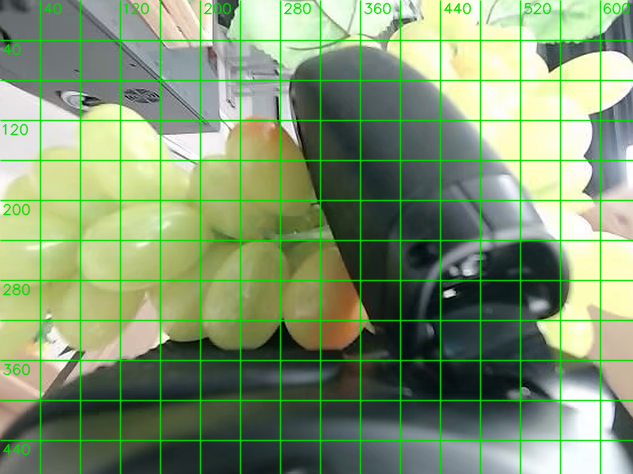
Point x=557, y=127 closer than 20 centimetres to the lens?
Yes
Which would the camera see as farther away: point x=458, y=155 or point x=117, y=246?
Point x=117, y=246
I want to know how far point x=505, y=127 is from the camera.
9.3 centimetres
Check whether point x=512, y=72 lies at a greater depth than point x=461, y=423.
Yes
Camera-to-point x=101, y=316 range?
10.2 centimetres
